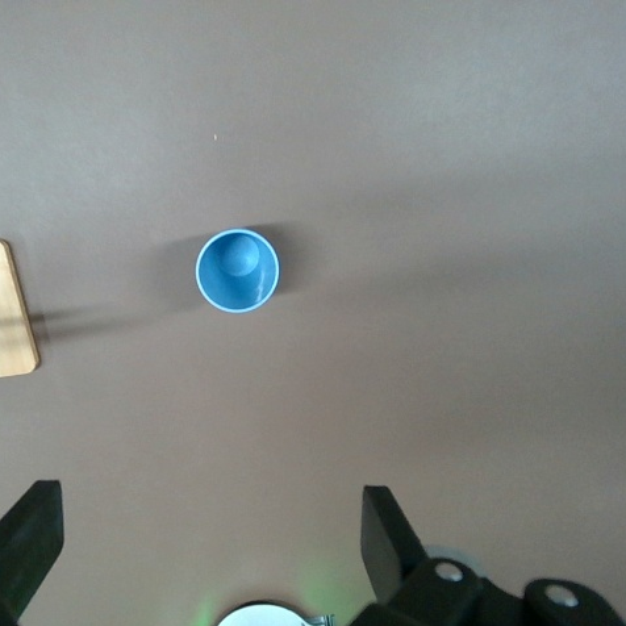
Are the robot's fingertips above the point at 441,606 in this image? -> yep
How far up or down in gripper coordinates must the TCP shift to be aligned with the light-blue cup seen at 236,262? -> up: 0.092 meters
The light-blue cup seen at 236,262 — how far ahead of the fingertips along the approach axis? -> 0.420 meters
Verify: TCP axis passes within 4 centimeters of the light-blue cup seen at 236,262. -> nope
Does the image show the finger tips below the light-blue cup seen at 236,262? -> yep
